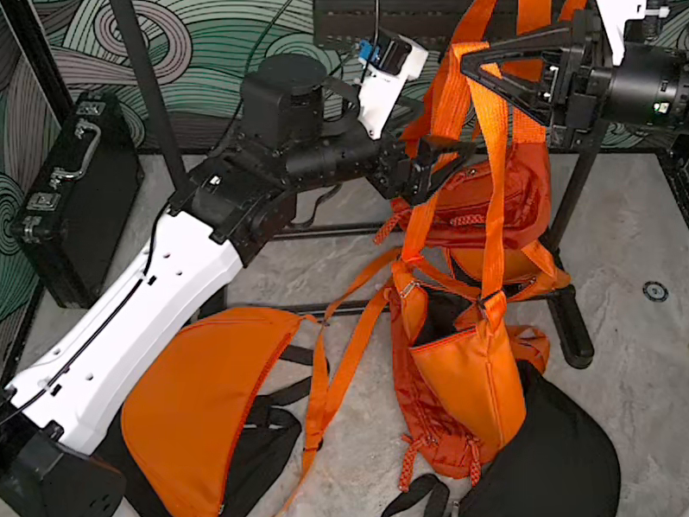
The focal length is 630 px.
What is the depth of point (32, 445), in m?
0.406
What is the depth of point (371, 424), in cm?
89.6
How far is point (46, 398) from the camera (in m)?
0.425
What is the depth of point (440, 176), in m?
0.608
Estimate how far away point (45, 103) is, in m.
1.145
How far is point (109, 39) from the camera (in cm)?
109.6
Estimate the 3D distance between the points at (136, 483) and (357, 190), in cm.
48.8
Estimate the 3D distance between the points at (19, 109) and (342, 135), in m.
0.737
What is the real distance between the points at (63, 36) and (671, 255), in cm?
112.5
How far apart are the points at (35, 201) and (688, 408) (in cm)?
98.4
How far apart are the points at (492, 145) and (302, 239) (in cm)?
64.4
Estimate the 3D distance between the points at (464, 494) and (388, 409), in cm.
15.6
